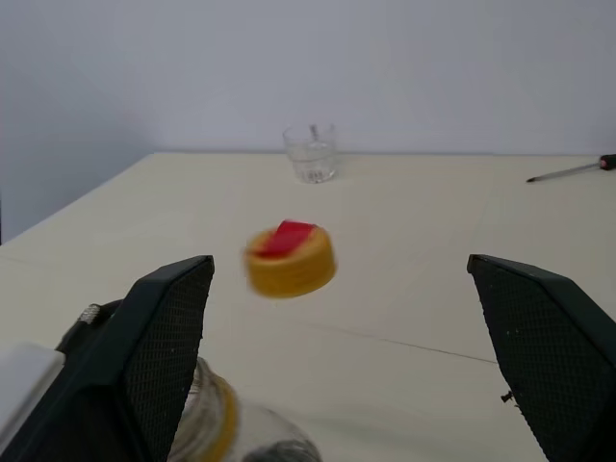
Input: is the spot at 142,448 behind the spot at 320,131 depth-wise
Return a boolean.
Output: False
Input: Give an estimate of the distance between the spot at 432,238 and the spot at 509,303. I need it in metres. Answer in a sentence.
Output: It's about 0.366 m.
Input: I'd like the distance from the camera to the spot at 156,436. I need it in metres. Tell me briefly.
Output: Depth: 0.066 m.
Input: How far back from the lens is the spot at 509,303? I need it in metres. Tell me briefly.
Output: About 0.083 m from the camera.
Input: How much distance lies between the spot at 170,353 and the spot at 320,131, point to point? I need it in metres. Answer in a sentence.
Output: My estimate is 0.563 m.
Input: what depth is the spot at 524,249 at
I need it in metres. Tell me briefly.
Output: 0.389 m, roughly.
